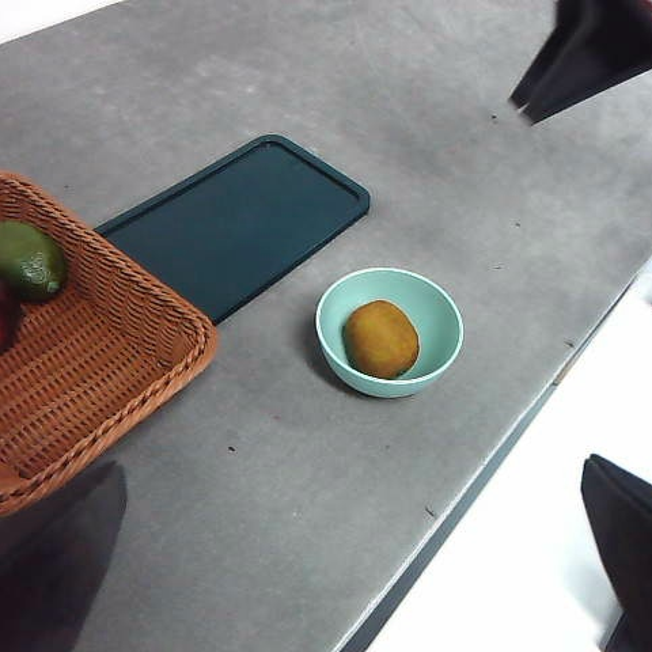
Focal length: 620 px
If the gripper wants to steer clear of the small oval orange-brown fruit @ (381,338), which way should it move laterally?
Answer: Left.
Identify the direction, left or right, in which the bowl @ (432,311) must move to be horizontally centred in the picture.
Answer: Left.
